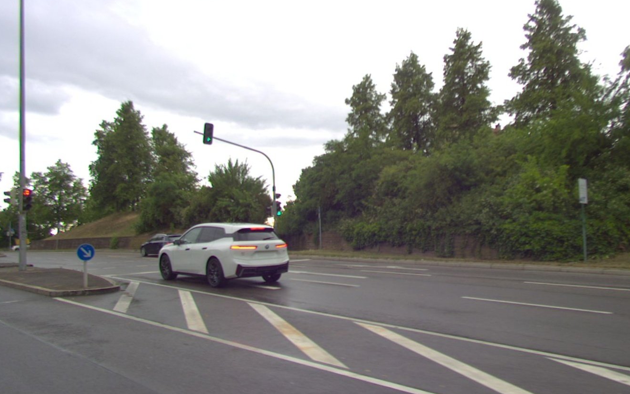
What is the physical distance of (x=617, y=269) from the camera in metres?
13.4

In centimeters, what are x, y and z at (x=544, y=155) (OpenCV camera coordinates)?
(975, -172, 1945)

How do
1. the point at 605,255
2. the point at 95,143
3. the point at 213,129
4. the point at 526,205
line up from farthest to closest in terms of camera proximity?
the point at 95,143
the point at 213,129
the point at 526,205
the point at 605,255

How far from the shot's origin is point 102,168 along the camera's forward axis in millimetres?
65293

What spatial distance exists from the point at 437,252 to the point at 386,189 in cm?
591

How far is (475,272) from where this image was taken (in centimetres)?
1554

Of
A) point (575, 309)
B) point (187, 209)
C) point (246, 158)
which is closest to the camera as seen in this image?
point (575, 309)

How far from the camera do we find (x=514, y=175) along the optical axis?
19272 millimetres

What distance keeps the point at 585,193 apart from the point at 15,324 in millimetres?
17569

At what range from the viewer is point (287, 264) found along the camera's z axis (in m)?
12.9

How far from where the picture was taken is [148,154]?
6439 centimetres

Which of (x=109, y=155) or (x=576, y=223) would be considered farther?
(x=109, y=155)

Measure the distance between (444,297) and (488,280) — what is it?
377 cm

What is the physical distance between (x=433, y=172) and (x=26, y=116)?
54.4ft

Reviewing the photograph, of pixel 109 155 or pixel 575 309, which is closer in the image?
pixel 575 309

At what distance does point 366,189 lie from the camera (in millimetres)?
28152

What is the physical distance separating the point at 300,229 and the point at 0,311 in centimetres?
2776

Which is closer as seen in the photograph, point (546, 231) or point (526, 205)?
point (546, 231)

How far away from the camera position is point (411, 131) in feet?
136

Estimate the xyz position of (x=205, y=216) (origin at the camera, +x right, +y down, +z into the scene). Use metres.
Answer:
(-9.16, 1.65, 40.83)

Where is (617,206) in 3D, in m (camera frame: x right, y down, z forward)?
(10.66, 0.32, 15.86)

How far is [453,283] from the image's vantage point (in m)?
12.3

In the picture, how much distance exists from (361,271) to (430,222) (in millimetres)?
5905
